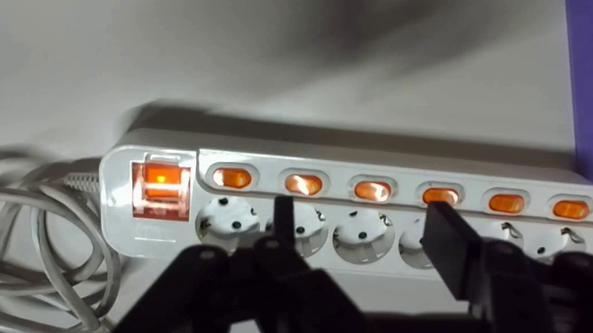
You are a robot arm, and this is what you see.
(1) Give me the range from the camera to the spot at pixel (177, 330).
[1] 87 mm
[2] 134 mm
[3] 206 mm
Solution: 1
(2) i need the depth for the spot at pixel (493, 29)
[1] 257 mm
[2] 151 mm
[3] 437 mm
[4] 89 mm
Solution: 1
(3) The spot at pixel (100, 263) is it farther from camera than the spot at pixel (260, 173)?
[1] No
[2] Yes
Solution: 2
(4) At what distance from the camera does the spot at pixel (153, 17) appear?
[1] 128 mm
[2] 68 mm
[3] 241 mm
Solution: 3
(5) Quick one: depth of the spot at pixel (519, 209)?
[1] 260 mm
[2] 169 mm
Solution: 1
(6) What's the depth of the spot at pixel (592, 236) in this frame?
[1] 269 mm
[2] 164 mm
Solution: 1
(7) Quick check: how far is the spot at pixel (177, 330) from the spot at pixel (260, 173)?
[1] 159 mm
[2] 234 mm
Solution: 1
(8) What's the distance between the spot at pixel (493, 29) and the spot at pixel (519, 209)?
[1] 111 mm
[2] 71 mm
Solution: 1
